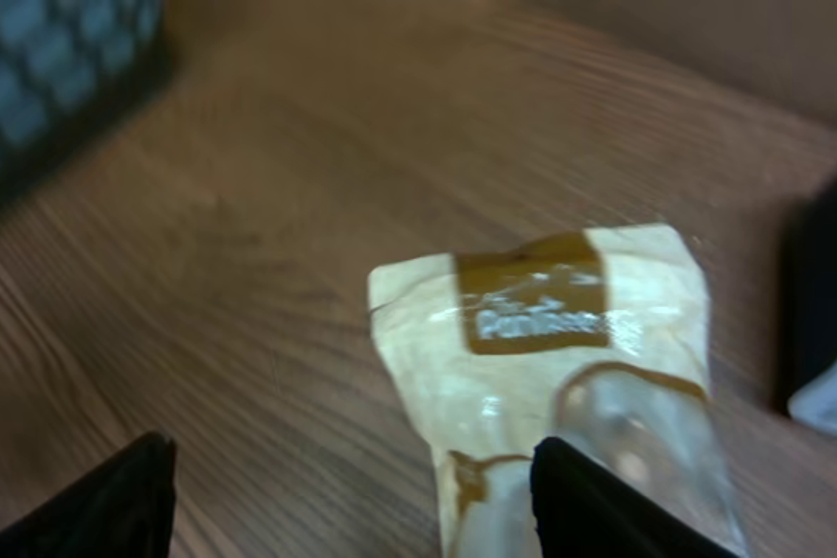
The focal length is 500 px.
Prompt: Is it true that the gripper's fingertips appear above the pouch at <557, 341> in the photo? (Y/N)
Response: N

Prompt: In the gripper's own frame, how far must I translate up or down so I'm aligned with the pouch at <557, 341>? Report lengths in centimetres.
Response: 5.5 centimeters down

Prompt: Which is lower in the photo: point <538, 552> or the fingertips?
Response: point <538, 552>

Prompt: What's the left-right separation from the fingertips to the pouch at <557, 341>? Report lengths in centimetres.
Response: 8.9 centimeters right

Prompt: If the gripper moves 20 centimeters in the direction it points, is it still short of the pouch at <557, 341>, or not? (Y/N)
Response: N

